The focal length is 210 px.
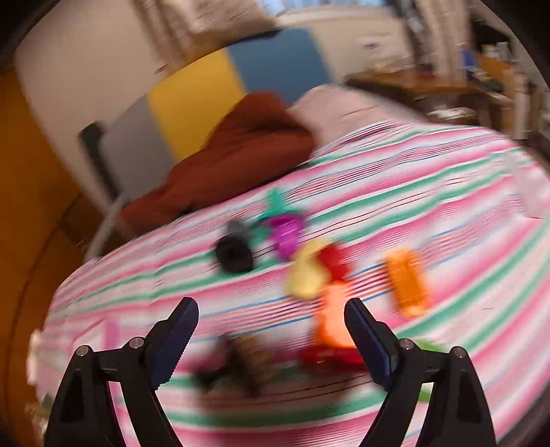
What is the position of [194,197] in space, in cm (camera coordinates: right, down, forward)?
(-14.8, -8.2, 38.5)

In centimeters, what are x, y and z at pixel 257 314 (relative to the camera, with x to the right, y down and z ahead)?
(-1.5, 8.2, 22.2)

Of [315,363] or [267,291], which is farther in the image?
[267,291]

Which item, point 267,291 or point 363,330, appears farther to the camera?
point 267,291

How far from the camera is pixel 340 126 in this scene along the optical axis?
44.5 centimetres

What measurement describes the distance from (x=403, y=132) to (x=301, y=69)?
57.9cm

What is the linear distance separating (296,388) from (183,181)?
16.97 inches

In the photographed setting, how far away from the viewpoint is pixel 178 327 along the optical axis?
86mm

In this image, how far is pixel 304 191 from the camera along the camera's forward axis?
32.7cm

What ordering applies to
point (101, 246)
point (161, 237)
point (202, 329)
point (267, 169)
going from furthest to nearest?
point (101, 246) > point (161, 237) > point (267, 169) > point (202, 329)

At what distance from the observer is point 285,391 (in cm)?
15.7

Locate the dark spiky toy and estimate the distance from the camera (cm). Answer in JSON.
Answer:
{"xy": [248, 358], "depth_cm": 19.1}

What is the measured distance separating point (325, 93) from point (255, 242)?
643 millimetres

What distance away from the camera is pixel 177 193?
0.41m

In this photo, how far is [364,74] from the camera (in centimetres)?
75.9

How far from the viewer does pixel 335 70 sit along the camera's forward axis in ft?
2.79

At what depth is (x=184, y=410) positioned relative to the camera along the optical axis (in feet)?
0.54

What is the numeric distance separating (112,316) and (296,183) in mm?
425
